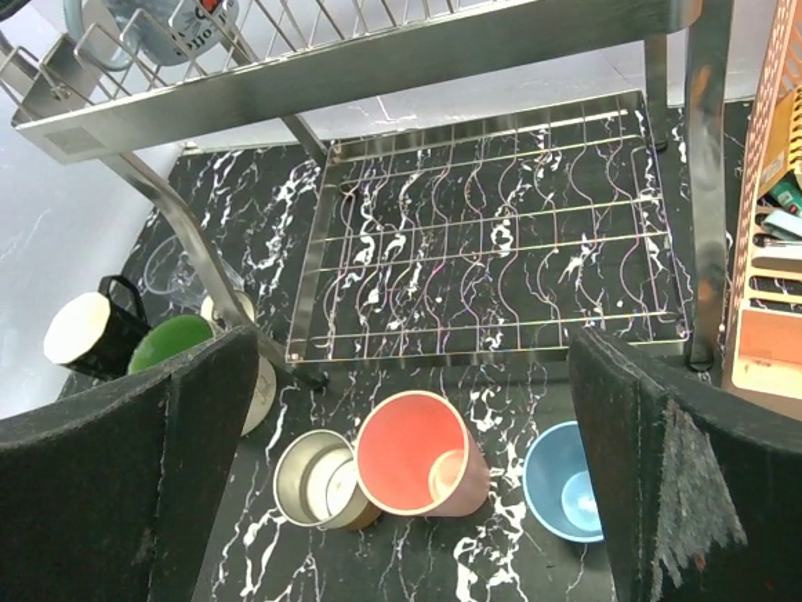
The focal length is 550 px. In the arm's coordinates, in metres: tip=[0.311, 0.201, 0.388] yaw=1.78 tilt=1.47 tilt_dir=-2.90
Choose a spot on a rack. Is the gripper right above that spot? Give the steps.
Rack: at (414, 50)
Spot straight below the gripper: (572, 517)
Offset right in the image ≈ -0.004 m
Offset up in the image ≈ 0.142 m
Image right, in the arm's axes = (cos(yaw), sin(yaw)) = (cos(1.78), sin(1.78)) = (-0.208, 0.978)
Image up, in the arm's axes = (-sin(yaw), cos(yaw)) = (-0.978, -0.208)
Move = offset right * image right + offset up * image up = -0.004 * (-0.208, 0.978) + 0.142 * (-0.978, -0.208) = (-0.138, -0.033) m
Goal = tip + move = (0.311, 0.201) + (-0.138, -0.033) = (0.173, 0.168) m
Length of the move = sqrt((-0.138)^2 + (-0.033)^2) = 0.142 m
Lined up (within 0.02 m)? 0.142 >= 0.02, so no
